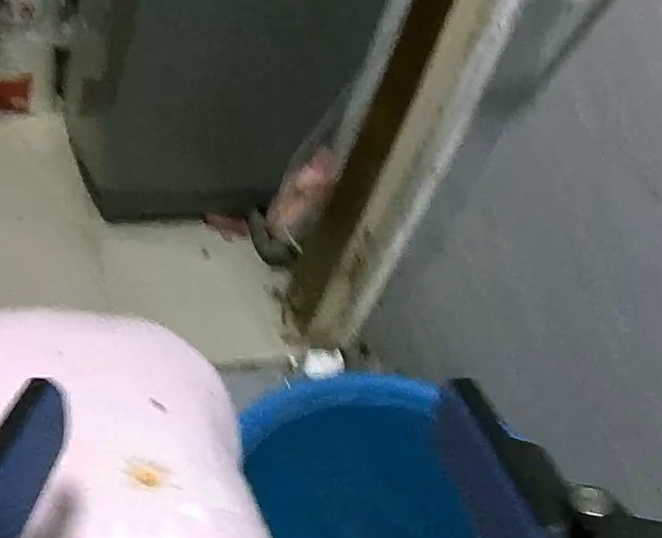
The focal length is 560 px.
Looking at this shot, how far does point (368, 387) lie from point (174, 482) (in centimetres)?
23.3

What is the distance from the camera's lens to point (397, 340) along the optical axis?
1025mm

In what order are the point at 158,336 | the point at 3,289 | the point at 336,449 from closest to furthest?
1. the point at 158,336
2. the point at 336,449
3. the point at 3,289

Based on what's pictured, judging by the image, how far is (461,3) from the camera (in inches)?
26.67

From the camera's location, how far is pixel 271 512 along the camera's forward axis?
17.95 inches

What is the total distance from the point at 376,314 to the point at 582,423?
438 millimetres

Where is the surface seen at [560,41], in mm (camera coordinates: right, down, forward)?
(343, -319, 707)

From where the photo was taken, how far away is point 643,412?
0.62 metres

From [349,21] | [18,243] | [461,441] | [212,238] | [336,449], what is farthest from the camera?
[212,238]

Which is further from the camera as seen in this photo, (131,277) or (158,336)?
(131,277)

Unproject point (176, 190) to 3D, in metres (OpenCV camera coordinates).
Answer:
(-0.312, -0.160, 1.087)

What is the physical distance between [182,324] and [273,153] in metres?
0.41

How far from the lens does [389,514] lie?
0.46 m

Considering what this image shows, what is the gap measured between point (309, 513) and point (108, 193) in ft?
2.56

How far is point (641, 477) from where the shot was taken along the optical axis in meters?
0.61

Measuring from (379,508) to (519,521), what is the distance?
42.4 centimetres

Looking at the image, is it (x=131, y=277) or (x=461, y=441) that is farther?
(x=131, y=277)

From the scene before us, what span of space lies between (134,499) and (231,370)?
754mm

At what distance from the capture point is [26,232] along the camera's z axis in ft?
3.15

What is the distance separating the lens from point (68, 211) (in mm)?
1052

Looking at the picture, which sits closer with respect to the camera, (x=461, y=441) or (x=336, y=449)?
(x=461, y=441)

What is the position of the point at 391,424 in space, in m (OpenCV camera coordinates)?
(0.049, 0.119, 0.414)

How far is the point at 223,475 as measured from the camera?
20.1 cm
